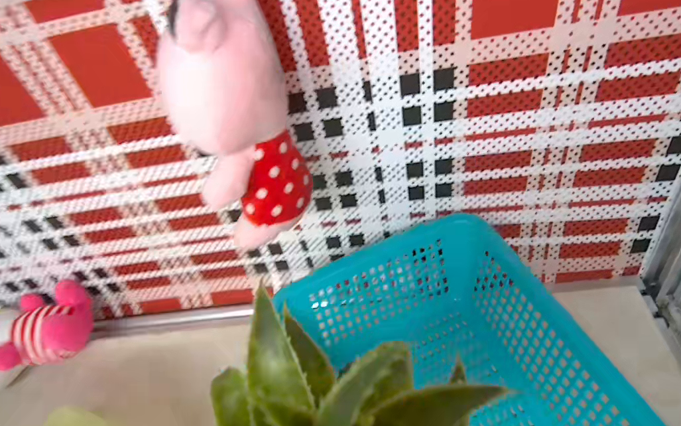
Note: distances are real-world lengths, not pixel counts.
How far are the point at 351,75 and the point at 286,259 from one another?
0.275 metres

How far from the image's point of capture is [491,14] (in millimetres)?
379

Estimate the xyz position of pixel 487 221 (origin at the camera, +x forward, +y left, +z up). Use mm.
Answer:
(543, -175, -10)

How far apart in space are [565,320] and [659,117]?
0.672ft

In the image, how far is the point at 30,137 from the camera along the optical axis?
0.456m

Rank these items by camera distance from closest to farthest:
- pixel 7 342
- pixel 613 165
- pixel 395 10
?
pixel 395 10 → pixel 613 165 → pixel 7 342

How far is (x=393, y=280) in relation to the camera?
1.744 feet

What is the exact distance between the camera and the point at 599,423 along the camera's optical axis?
393mm

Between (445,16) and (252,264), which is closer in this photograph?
(445,16)

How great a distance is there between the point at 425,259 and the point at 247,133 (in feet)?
0.942

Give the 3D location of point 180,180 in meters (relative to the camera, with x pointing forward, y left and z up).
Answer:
(0.507, 0.186, 0.034)

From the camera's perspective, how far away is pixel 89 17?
0.374 metres

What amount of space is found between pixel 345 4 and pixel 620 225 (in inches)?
15.59

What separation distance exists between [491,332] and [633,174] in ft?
0.711

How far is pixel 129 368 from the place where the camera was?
0.580m

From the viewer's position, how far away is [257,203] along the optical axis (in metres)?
0.368

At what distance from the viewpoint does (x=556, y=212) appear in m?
0.526

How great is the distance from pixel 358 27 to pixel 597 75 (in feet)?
0.725

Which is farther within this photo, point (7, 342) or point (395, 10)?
point (7, 342)

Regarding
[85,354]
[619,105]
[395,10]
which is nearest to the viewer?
[395,10]

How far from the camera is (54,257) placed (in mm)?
590

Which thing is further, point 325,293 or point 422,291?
point 422,291

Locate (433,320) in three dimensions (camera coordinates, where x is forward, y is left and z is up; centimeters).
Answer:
(55.4, -11.4, -12.4)
